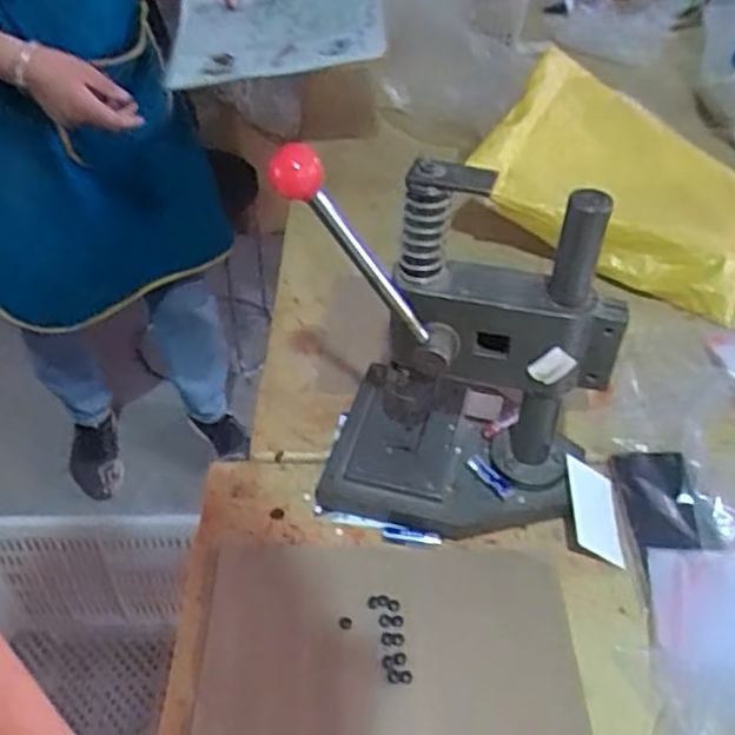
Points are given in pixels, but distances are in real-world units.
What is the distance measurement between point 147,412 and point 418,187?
1.412 meters

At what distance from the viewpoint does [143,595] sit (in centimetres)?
132.2

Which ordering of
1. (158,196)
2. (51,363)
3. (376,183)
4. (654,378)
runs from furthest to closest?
(51,363) > (158,196) > (376,183) > (654,378)

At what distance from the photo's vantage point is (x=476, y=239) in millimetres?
1050

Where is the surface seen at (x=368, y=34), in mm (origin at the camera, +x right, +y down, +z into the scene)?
(1, -443, 1014)

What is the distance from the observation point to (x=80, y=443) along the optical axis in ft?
5.273

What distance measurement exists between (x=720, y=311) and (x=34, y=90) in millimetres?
860

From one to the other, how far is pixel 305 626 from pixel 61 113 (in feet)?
2.339

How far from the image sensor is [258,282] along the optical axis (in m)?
1.993

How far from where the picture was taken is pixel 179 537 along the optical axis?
3.906ft

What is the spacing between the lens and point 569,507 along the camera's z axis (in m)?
0.666

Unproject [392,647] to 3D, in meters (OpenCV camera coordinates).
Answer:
(0.019, 0.215, 0.584)

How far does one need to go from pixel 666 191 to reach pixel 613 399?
18.88 inches

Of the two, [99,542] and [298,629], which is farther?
[99,542]

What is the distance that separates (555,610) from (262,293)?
1534 millimetres

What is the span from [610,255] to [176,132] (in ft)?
2.205

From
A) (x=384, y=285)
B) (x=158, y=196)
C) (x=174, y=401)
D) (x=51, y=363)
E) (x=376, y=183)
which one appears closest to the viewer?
(x=384, y=285)

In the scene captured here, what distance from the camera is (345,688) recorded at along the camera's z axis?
56.4 cm

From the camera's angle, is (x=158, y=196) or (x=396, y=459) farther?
(x=158, y=196)

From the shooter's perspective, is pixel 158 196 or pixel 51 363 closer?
pixel 158 196

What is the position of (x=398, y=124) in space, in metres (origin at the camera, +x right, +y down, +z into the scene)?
(0.052, -0.407, 1.272)

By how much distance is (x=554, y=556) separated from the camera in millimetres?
642

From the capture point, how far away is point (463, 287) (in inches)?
22.66
